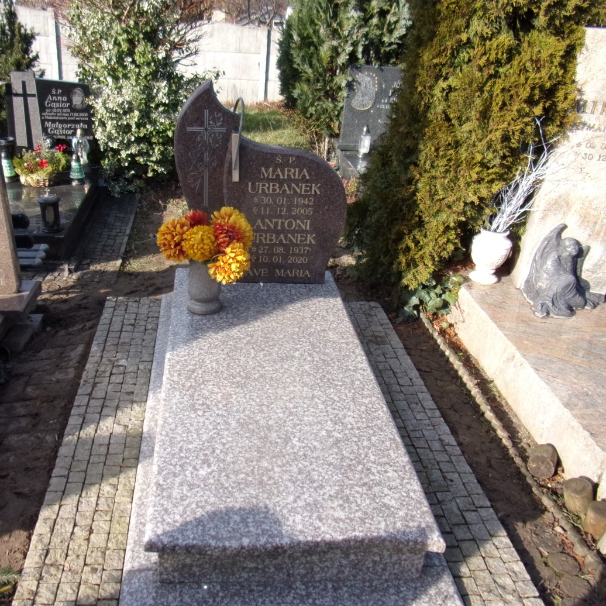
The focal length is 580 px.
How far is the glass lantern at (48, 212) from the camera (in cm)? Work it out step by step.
Endpoints: (48, 192), (49, 232)
True span ~ 24.5 cm
Span in the image = sqrt((49 - 48)**2 + (232 - 192)**2) = 40 px
Distance = focal length * true span / span in the image = 580 * 24.5 / 40 = 355.2 cm
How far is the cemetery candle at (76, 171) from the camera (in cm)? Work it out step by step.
Endpoints: (73, 153), (80, 185)
True span ~ 24.7 cm
Span in the image = sqrt((80 - 73)**2 + (185 - 153)**2) = 33 px
Distance = focal length * true span / span in the image = 580 * 24.7 / 33 = 434.1 cm
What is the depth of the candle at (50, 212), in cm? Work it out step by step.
Endpoints: (48, 192), (50, 232)
True span ~ 24.7 cm
Span in the image = sqrt((50 - 48)**2 + (232 - 192)**2) = 40 px
Distance = focal length * true span / span in the image = 580 * 24.7 / 40 = 358.1 cm
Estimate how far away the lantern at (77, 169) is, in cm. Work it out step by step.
Endpoints: (73, 153), (80, 185)
True span ~ 24.8 cm
Span in the image = sqrt((80 - 73)**2 + (185 - 153)**2) = 33 px
Distance = focal length * true span / span in the image = 580 * 24.8 / 33 = 435.9 cm
